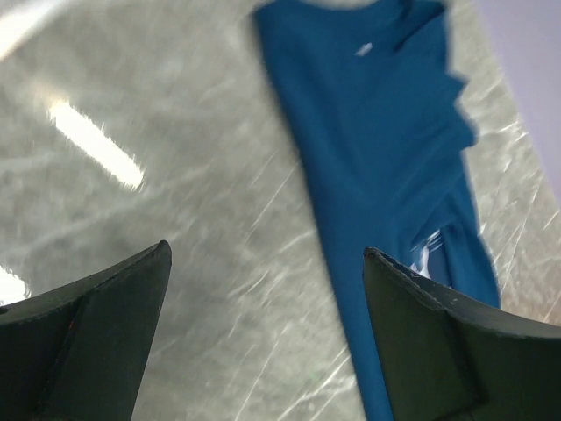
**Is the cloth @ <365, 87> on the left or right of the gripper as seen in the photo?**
right

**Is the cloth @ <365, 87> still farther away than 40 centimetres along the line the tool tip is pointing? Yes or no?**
no

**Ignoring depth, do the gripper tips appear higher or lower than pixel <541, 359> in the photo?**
higher

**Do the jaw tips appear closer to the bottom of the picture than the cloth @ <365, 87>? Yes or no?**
yes

